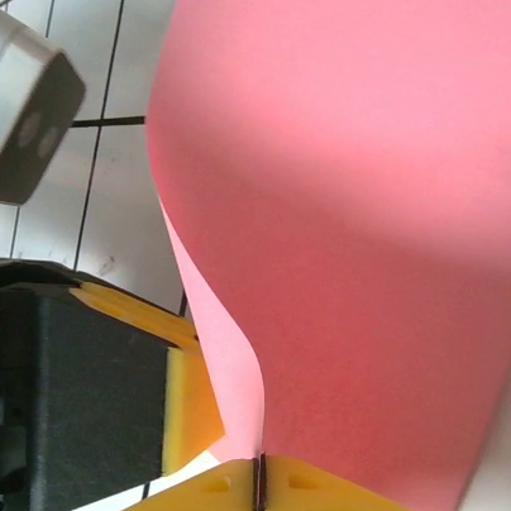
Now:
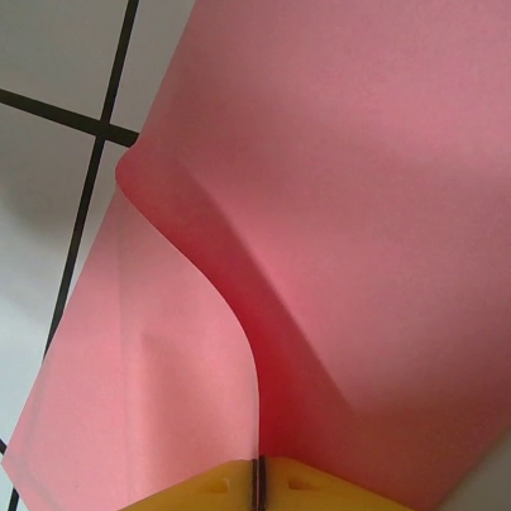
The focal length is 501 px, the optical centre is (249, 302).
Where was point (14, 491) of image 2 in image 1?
hidden
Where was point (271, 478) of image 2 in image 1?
on the gripper
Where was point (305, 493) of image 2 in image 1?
on the gripper
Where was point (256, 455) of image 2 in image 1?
on the gripper
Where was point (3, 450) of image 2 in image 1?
hidden
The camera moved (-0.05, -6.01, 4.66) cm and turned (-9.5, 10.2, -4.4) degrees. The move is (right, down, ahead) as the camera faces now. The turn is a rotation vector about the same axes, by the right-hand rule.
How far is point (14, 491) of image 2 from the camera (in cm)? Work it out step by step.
Match in image 1: hidden, so can't triangulate
Depth ≈ 15.0 cm
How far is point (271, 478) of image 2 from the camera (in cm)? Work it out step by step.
Match in image 1: it moves with the camera, so can't triangulate
Depth ≈ 8.0 cm
